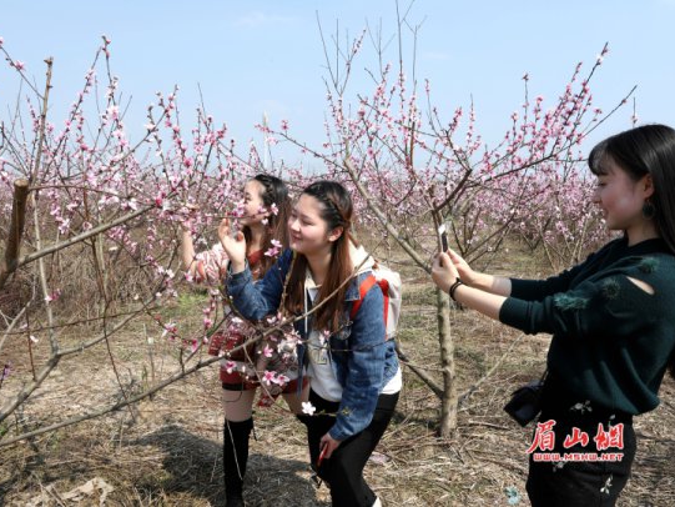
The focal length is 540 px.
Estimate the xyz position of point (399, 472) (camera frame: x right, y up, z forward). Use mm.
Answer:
(343, -1205, 2958)

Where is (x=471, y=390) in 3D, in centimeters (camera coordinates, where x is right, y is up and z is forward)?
(85, -87, 344)

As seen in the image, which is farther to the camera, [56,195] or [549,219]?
[549,219]

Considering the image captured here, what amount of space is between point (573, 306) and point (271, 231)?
141 cm

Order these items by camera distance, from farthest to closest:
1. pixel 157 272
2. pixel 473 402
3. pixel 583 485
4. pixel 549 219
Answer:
pixel 549 219 → pixel 473 402 → pixel 157 272 → pixel 583 485

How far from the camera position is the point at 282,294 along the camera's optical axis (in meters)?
2.09

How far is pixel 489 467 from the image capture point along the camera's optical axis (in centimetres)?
302

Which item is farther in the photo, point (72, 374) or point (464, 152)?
point (72, 374)

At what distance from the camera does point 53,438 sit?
313cm

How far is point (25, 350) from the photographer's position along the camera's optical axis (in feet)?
15.2

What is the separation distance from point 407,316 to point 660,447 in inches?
120

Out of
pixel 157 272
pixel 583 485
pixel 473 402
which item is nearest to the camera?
pixel 583 485

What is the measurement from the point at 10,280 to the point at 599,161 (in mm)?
5281

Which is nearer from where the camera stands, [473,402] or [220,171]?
[220,171]

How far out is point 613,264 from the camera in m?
1.44

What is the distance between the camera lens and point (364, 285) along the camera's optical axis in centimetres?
193

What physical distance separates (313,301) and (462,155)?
178 centimetres

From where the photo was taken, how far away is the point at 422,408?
373 cm

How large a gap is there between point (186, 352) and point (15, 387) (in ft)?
4.48

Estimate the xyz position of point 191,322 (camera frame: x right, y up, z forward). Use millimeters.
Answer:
(-1541, -731, 5678)

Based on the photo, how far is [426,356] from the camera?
15.5ft

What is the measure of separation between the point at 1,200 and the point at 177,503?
650 cm

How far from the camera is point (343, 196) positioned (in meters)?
2.01
